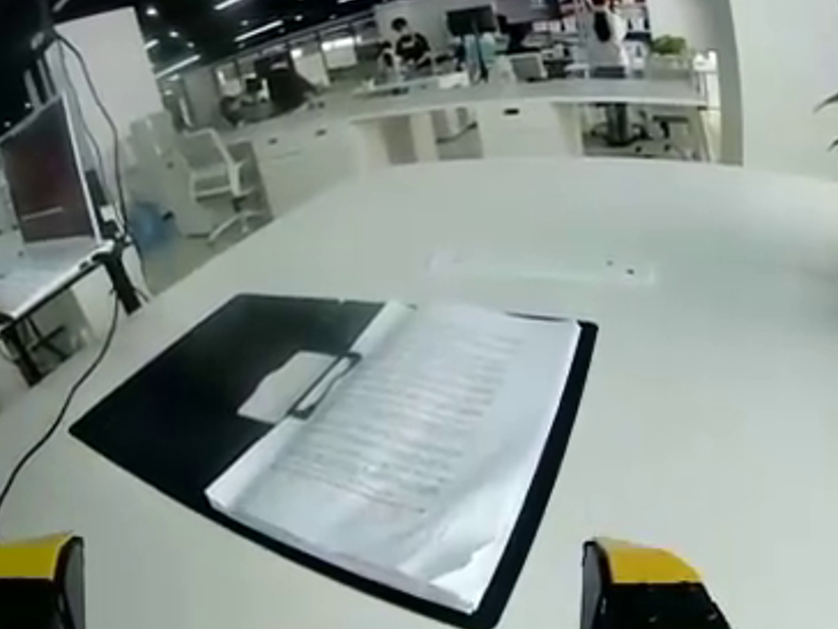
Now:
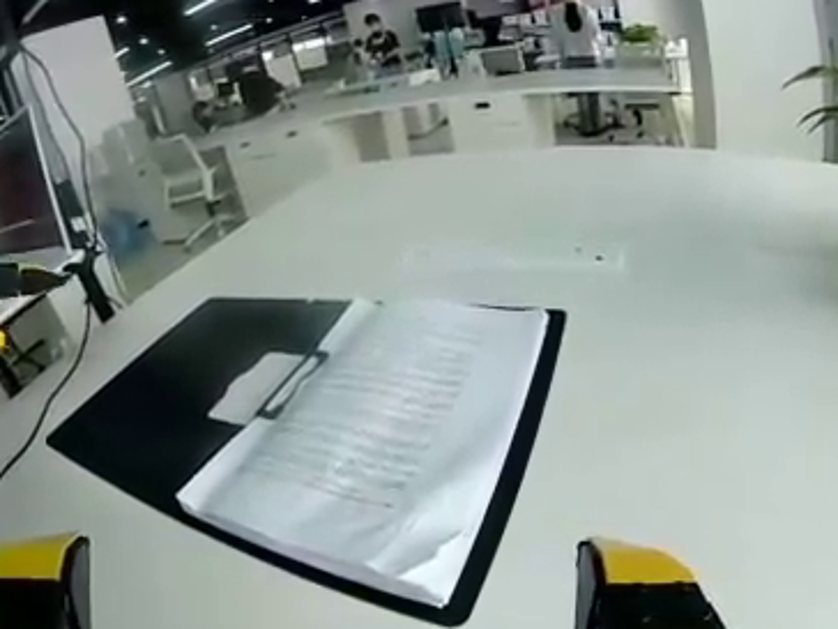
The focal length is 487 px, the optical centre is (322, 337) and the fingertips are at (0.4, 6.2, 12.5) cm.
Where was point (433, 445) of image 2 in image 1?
[466, 452]
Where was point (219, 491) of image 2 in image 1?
[249, 489]
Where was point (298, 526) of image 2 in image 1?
[329, 527]
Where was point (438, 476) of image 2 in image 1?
[471, 483]
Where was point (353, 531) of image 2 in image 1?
[385, 534]
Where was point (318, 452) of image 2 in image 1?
[350, 454]
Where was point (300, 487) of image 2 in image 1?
[332, 488]
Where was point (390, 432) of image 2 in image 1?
[423, 436]
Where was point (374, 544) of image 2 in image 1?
[405, 549]
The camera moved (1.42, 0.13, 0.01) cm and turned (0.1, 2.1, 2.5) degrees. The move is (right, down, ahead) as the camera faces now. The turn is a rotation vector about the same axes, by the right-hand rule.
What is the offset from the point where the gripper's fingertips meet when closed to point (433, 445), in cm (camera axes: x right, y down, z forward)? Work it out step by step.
Same point in image 1: (466, 452)
Lens distortion: too large to triangulate
Estimated depth ~ 32.7 cm
Right of the camera ~ 7.8 cm
Down from the camera ~ 7.5 cm
From the fingertips = (right, down, depth) - fingertips = (7.8, 7.5, 32.7) - (0.4, 6.2, 12.5) = (7.4, 1.3, 20.2) cm
Would closing now pinch that exact spot? no
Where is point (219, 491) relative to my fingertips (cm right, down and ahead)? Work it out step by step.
Same point in image 1: (249, 489)
Lens distortion: too large to triangulate
Estimated depth ~ 34.6 cm
Right of the camera ~ -7.7 cm
Down from the camera ~ 11.5 cm
From the fingertips = (right, down, depth) - fingertips = (-7.7, 11.5, 34.6) - (0.4, 6.2, 12.5) = (-8.1, 5.3, 22.1) cm
Would closing now pinch that exact spot? no
